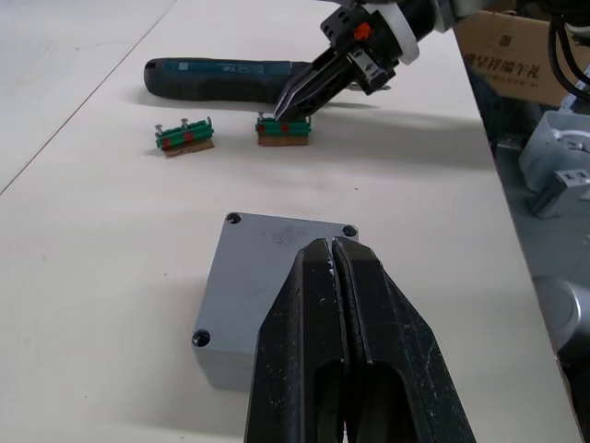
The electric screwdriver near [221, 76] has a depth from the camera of 33.9 cm.
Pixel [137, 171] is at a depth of 29.6 cm.
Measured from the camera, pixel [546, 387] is 19.7 cm away.
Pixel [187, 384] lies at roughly 19.2 cm from the camera.
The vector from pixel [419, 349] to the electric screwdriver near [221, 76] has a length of 33.2 cm.
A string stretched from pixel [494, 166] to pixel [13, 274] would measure 37.4 cm.
